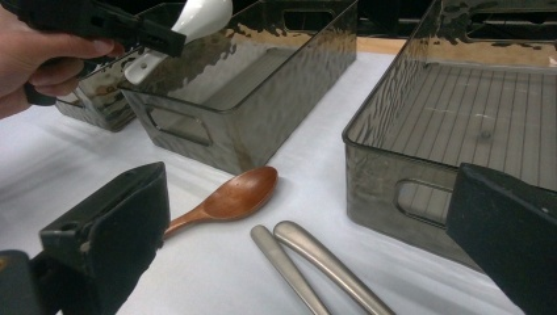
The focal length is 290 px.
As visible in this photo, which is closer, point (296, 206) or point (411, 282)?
point (411, 282)

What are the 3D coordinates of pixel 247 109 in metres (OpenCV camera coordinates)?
(-0.024, -0.037, 0.222)

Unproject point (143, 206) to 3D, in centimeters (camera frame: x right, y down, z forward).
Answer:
(-3.4, 1.3, 7.3)

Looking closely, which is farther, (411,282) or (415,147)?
(415,147)

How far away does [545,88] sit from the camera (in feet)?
0.90

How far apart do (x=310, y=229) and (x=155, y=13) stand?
0.51m

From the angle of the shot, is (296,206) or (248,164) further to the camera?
(248,164)

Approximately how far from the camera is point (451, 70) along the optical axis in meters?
0.33

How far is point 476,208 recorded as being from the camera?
0.08 m

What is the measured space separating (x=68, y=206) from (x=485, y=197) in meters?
0.33

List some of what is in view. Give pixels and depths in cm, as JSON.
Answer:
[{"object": "metal handles", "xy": [321, 259], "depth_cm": 18.8}]

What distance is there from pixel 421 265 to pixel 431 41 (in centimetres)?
26.8

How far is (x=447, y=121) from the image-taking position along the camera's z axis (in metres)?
0.27

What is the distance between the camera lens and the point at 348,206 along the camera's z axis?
0.20 meters

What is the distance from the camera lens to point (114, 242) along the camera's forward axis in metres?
0.06

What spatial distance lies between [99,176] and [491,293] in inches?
13.70

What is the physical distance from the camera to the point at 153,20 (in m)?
0.52

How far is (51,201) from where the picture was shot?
0.944 ft
